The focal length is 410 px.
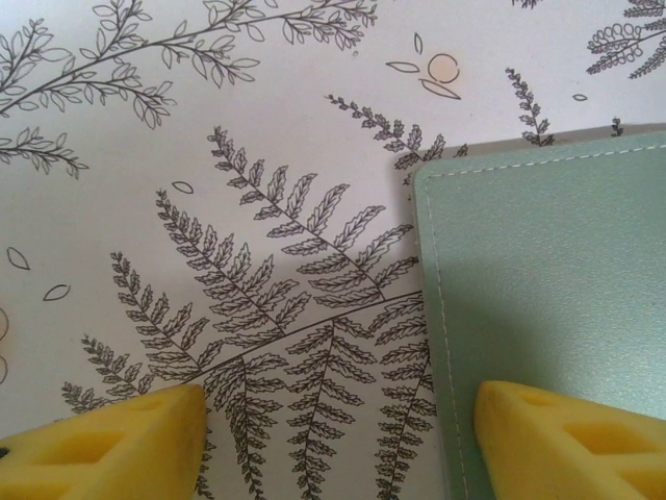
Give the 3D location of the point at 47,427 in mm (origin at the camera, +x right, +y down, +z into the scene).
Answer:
(-50, 31, 70)

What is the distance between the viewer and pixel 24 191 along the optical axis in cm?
9.6

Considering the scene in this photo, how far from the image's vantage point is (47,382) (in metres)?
0.095

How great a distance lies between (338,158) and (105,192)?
0.184 ft

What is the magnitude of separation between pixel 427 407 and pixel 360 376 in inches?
0.69

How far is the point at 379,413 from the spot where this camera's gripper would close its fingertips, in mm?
9

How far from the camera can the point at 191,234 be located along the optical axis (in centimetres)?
9.6

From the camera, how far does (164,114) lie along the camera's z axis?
0.315ft

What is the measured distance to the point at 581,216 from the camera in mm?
91

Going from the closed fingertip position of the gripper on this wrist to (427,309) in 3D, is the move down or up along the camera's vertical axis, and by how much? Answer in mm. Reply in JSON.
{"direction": "up", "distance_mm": 21}

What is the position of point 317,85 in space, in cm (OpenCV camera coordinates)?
(-0.4, -3.9, 9.6)

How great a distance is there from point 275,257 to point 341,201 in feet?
0.067

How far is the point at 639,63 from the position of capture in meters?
0.097

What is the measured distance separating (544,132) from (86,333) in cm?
11.9

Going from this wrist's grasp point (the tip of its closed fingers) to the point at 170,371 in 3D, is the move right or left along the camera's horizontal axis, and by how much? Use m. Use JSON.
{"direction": "left", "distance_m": 0.041}

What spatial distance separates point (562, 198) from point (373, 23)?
2.37 inches

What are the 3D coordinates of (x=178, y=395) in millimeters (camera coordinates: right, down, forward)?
(-32, 29, 82)

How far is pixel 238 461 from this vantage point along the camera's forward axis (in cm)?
9.5

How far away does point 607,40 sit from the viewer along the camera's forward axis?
3.81 inches

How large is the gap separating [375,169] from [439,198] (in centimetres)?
1.7

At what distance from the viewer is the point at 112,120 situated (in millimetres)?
96

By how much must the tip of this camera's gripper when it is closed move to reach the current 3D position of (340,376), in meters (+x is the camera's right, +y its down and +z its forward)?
(-0.001, -0.005, 0.002)
